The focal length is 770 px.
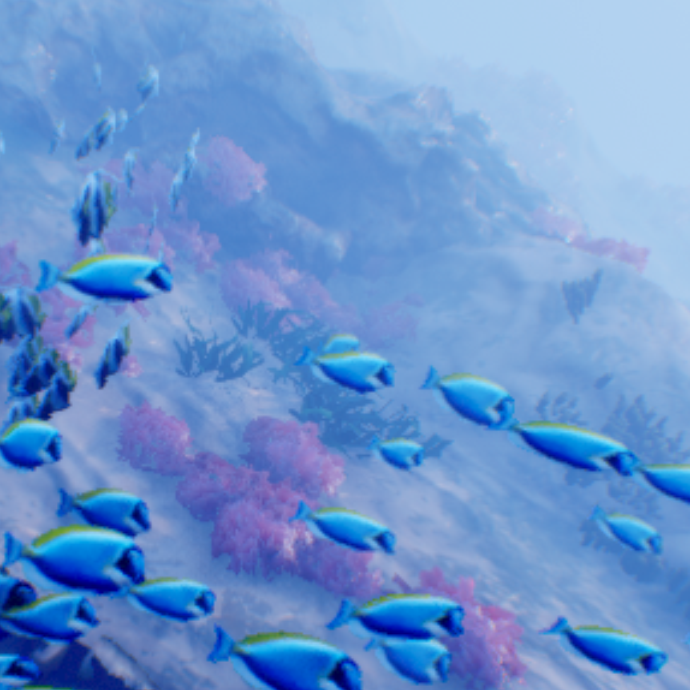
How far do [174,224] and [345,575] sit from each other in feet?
27.3

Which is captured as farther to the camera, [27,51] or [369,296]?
[369,296]

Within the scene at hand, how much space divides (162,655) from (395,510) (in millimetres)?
5198

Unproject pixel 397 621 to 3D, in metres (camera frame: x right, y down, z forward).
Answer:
(0.20, 1.10, 3.02)

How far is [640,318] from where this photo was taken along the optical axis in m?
16.0

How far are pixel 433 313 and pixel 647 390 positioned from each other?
426 cm

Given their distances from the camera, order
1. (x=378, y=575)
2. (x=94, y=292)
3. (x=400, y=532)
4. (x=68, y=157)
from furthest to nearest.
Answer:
1. (x=68, y=157)
2. (x=400, y=532)
3. (x=378, y=575)
4. (x=94, y=292)

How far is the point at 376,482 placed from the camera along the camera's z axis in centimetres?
1208

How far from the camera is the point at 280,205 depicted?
51.5 ft

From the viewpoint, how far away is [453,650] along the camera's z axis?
8.63 metres

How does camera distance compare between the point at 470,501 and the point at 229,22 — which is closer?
the point at 470,501

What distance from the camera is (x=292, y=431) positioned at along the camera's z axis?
1159 cm

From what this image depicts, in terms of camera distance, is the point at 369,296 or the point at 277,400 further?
the point at 369,296

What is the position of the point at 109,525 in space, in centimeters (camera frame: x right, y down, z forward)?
(-123, 94, 380)

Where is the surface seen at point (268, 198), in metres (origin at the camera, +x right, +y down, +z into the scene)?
(-1.63, -2.87, 15.60)

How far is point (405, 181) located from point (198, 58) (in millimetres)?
5128

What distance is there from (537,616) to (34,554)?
332 inches

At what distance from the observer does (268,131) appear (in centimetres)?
1713

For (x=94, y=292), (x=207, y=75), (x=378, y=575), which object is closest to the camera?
(x=94, y=292)

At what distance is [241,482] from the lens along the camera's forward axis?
33.0ft

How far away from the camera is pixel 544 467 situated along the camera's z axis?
1447 centimetres

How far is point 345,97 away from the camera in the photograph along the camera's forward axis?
17.4m

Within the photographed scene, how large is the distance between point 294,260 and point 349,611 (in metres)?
13.5
